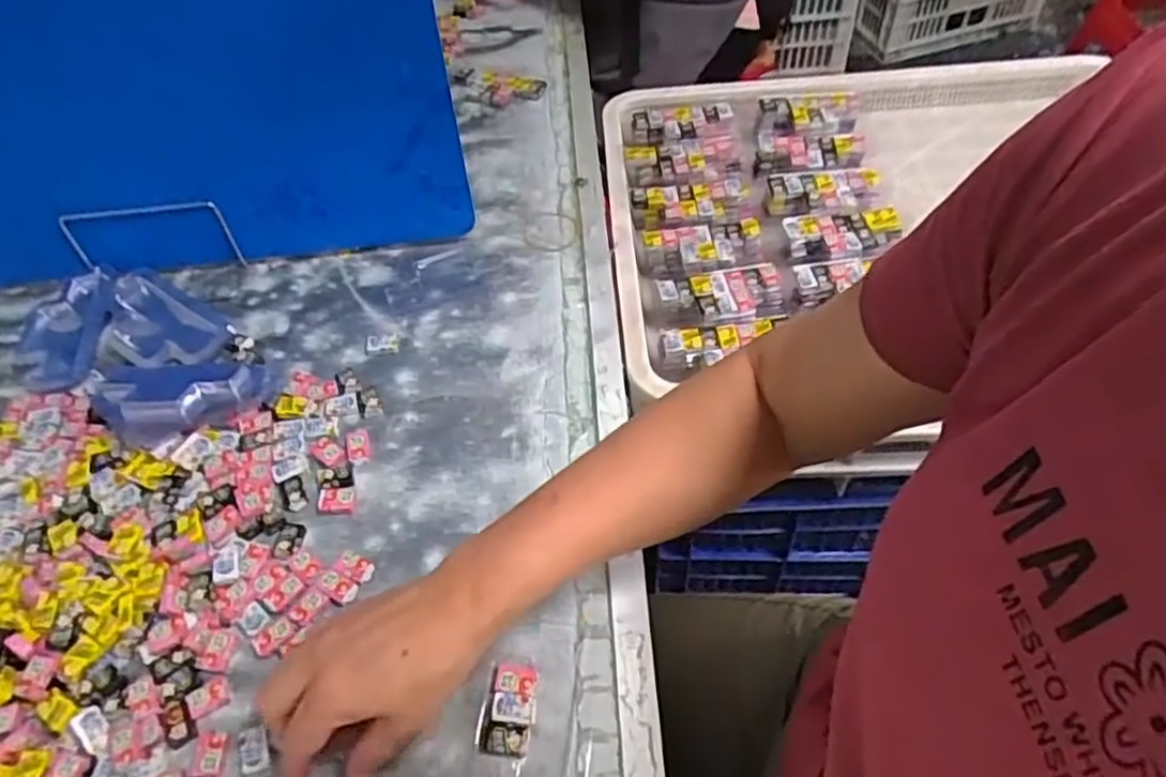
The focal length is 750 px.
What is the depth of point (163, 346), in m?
0.65
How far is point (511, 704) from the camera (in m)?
0.46
